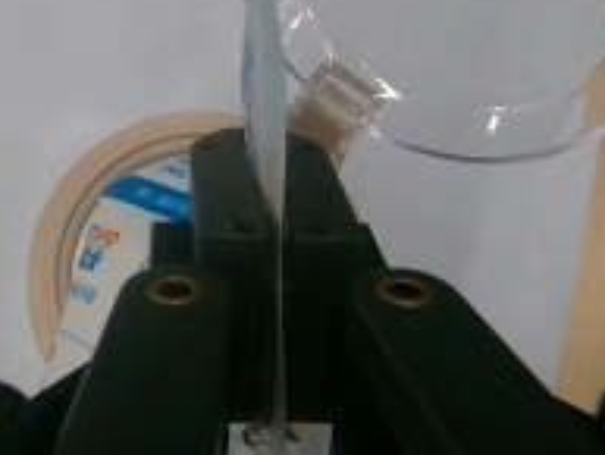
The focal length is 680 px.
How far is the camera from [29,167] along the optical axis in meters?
0.238

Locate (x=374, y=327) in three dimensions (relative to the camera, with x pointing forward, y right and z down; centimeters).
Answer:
(7.5, 0.7, 1.1)

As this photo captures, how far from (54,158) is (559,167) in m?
0.202

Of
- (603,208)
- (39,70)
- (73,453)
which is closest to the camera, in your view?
(73,453)

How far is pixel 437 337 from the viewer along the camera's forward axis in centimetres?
7.4

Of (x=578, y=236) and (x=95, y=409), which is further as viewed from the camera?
(x=578, y=236)

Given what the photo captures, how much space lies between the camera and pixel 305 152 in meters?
0.121

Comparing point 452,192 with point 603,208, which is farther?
point 603,208

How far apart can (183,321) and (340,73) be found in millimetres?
90

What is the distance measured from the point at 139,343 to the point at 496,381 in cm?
3.5

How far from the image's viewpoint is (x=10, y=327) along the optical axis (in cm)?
22.5

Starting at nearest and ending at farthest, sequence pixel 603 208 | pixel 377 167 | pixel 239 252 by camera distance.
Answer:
1. pixel 239 252
2. pixel 377 167
3. pixel 603 208

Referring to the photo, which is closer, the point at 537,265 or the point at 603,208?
the point at 537,265

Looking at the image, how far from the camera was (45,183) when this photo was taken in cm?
23.9

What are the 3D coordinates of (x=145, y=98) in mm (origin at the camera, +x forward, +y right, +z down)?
(255, -61, -49)

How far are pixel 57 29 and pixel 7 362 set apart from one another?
0.127m

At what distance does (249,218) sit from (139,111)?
0.578 feet

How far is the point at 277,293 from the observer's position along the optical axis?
89 millimetres

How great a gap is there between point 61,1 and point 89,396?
0.233 metres

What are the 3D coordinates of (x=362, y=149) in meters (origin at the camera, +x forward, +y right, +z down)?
(0.273, 0.022, -0.031)

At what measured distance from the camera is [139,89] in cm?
25.5

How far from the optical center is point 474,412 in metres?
0.063

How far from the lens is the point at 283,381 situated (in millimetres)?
90
